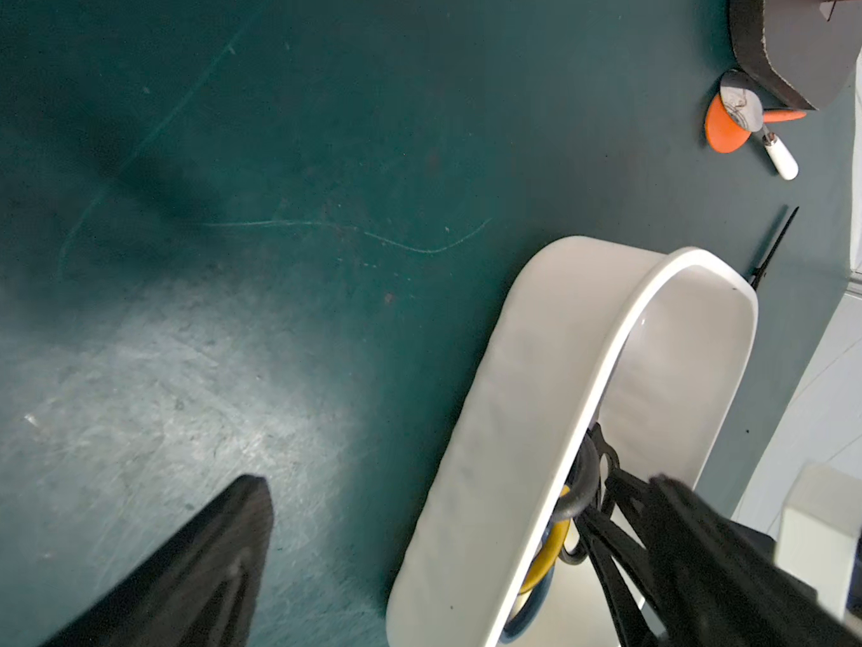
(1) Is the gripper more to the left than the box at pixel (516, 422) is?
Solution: yes
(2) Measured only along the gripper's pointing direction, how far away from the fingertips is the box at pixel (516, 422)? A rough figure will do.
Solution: About 6 cm along the axis.
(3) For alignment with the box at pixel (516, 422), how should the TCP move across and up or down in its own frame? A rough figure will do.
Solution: Shift 2 cm to the right and 4 cm down.
